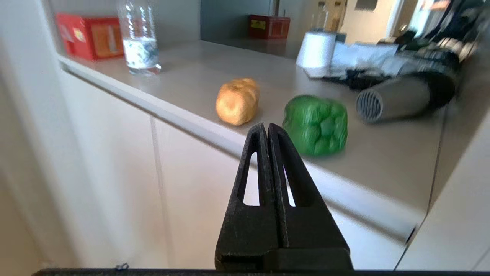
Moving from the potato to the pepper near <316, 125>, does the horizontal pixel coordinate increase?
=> yes
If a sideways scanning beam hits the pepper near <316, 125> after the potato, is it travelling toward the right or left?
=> right
